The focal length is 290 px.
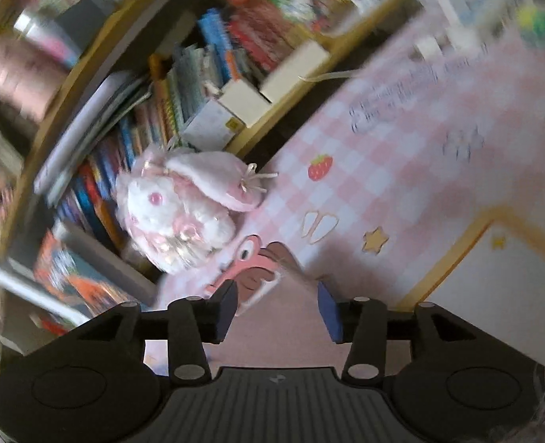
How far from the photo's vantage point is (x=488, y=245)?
0.559ft

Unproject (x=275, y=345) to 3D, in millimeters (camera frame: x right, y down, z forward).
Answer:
(3, 116, 261)

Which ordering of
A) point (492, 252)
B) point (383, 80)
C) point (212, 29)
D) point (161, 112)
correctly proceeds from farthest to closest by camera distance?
point (161, 112), point (212, 29), point (383, 80), point (492, 252)

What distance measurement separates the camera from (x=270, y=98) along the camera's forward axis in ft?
1.44

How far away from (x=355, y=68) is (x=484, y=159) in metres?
0.28

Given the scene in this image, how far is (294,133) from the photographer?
465 mm

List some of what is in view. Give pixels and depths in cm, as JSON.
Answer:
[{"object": "plush rabbit", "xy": [183, 213], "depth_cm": 38.1}]

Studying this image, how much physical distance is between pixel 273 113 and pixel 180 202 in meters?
0.20

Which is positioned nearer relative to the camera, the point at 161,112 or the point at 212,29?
the point at 212,29

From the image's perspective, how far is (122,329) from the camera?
0.07 meters

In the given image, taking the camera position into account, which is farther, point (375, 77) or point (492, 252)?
point (375, 77)

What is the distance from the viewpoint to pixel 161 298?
48.8 centimetres

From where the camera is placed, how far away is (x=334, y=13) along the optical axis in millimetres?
399

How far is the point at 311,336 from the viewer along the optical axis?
0.781 feet

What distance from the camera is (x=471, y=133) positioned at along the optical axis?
218mm

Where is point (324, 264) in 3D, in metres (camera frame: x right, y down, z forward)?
(0.049, 0.041, 0.278)

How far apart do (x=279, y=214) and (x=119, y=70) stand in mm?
381

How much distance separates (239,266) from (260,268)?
39 mm
